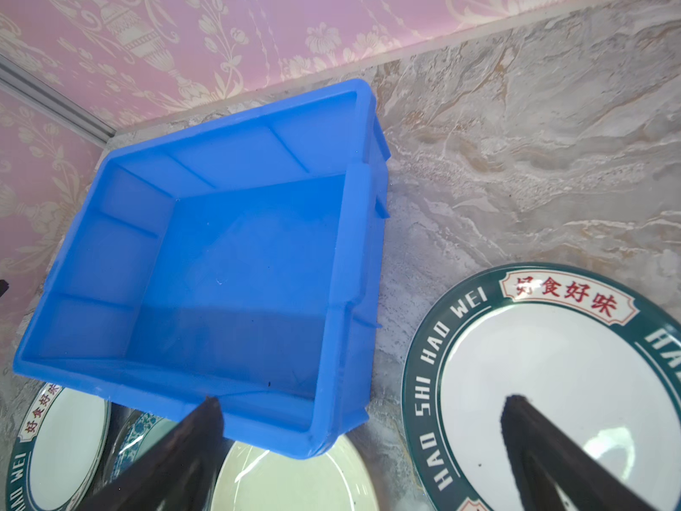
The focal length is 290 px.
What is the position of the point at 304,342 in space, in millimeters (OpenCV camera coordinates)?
(-33, 76, 275)

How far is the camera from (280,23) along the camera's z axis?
1.255 feet

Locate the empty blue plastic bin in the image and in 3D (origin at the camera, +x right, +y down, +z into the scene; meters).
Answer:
(355, 265), at (0.010, 0.005, 0.173)

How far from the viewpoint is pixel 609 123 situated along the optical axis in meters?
0.22

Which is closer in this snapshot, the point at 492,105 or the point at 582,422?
the point at 582,422

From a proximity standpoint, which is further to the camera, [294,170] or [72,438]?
[72,438]

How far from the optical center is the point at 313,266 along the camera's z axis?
0.30 metres

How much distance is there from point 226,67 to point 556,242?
1.674ft

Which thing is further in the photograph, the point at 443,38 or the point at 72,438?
the point at 72,438

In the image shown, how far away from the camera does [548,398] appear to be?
184 mm

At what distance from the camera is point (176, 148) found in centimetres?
33.0

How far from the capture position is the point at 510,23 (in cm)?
29.9

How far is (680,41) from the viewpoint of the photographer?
0.701 feet

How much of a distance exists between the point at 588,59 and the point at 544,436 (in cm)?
32.3

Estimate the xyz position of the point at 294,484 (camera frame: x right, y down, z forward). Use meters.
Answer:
(-0.037, 0.178, 0.247)

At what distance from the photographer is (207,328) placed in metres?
0.34

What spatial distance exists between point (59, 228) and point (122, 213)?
0.41m

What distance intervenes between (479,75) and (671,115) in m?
0.16
